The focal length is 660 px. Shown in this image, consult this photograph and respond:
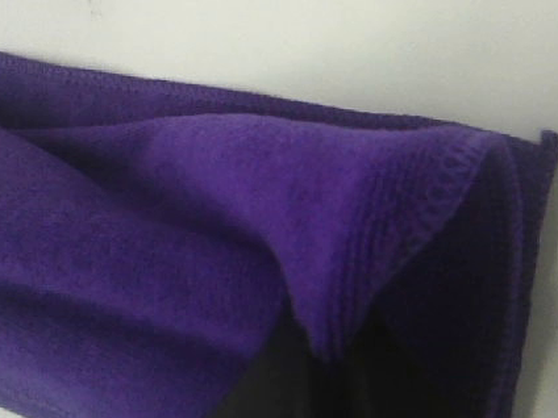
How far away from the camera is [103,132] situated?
0.550 ft

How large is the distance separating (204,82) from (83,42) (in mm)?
39

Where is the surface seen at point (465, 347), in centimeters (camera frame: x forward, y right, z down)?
(13.8, 3.9, 2.9)

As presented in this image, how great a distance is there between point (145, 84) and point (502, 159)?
92mm

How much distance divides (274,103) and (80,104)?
0.056 m

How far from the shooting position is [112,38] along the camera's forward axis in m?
0.177

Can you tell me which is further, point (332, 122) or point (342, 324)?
point (332, 122)

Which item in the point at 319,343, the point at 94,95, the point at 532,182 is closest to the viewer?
the point at 319,343

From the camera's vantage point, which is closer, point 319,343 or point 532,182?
point 319,343

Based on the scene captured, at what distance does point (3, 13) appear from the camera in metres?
0.190

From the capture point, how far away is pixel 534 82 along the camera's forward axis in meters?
0.136

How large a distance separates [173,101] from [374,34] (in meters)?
0.054

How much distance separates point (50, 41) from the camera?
184 mm

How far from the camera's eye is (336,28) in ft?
0.499

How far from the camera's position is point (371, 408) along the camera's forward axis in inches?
3.15

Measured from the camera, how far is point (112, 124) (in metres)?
0.173

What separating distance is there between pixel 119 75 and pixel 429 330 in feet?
0.335

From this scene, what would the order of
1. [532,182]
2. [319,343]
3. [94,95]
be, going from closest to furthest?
[319,343]
[532,182]
[94,95]

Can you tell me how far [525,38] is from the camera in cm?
13.6

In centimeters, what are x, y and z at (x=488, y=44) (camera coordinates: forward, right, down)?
(13.9, 4.6, -3.6)

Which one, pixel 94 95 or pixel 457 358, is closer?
pixel 457 358

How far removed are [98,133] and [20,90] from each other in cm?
3.5

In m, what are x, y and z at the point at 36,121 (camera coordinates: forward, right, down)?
(0.186, -0.066, -0.024)
